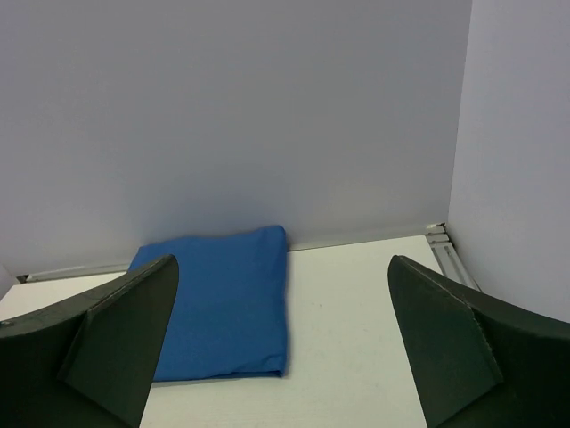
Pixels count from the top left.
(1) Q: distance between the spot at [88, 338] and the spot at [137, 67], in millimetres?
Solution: 668 millimetres
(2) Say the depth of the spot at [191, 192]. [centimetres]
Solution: 81.0 centimetres
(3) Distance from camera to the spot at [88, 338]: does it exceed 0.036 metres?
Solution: Yes
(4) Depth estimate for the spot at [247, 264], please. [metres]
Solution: 0.795 metres
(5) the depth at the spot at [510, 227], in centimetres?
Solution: 56.8 centimetres
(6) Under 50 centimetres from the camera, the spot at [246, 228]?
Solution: No
